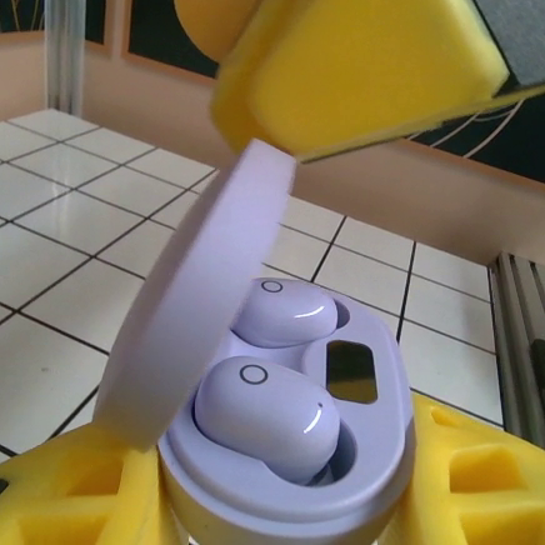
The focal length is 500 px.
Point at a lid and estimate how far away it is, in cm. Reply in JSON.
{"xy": [179, 319], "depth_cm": 5.4}
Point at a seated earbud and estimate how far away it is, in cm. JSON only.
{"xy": [263, 410], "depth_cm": 6.6}
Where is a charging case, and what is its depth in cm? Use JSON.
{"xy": [229, 500], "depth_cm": 6.2}
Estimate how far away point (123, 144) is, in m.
0.728
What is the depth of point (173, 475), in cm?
6.5
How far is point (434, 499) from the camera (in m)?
0.059
